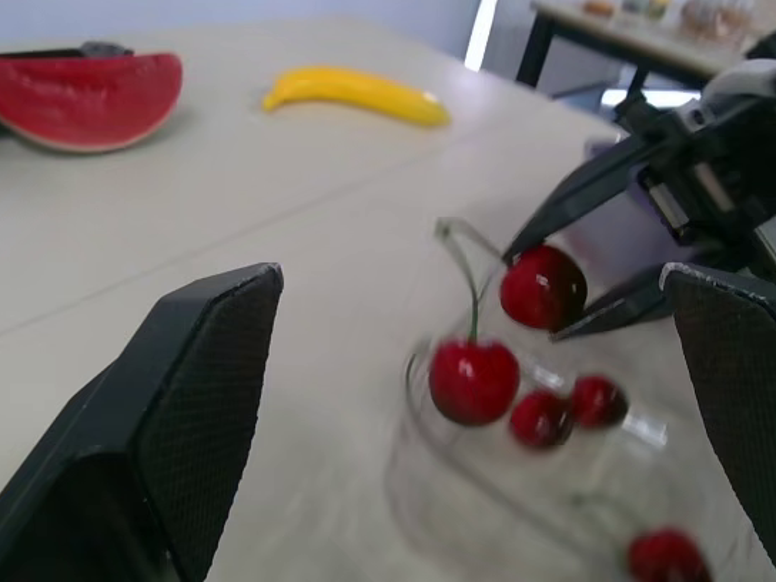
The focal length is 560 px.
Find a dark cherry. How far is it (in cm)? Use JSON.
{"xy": [666, 554], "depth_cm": 22.7}
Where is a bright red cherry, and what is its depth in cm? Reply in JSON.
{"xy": [542, 288], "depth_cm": 19.2}
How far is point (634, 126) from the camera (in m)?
0.197
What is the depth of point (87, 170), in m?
0.390
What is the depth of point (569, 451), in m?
0.280
